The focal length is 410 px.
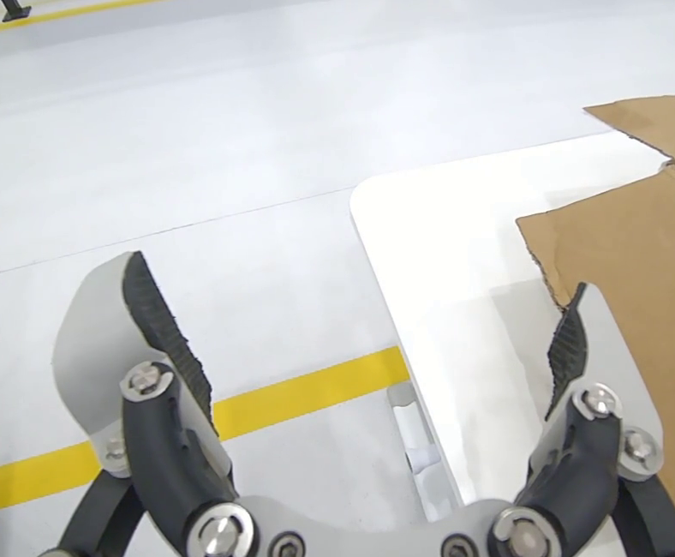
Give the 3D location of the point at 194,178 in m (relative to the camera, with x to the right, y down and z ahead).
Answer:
(-0.498, -0.347, 1.452)

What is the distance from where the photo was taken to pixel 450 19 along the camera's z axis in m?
2.049

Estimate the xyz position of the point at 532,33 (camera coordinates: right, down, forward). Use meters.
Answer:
(0.998, -1.259, 1.972)

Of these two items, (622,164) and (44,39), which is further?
(44,39)

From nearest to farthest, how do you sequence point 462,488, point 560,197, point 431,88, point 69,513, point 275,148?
point 462,488
point 560,197
point 69,513
point 275,148
point 431,88

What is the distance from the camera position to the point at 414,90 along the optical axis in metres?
1.708

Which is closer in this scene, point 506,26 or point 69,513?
point 69,513

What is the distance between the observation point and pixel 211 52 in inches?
74.47

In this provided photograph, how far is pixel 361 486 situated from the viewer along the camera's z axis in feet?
2.972

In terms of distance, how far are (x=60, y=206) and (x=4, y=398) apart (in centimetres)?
64.2

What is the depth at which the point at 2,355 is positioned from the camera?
3.629ft

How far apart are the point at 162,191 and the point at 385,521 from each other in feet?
3.936

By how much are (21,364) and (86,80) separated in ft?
4.332

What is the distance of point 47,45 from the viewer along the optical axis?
77.74 inches

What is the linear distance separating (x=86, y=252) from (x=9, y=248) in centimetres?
25.3

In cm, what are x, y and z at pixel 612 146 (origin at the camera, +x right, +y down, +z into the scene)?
(36.9, -17.6, 51.2)

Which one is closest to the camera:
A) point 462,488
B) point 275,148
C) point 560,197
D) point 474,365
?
point 462,488

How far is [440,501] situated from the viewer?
2.851 feet

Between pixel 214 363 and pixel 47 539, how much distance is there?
0.491 metres

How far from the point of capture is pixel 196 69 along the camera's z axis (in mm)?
1817

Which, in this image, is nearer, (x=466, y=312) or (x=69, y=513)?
(x=466, y=312)

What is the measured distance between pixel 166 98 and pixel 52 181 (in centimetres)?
55.7

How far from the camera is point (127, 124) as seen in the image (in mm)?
1623
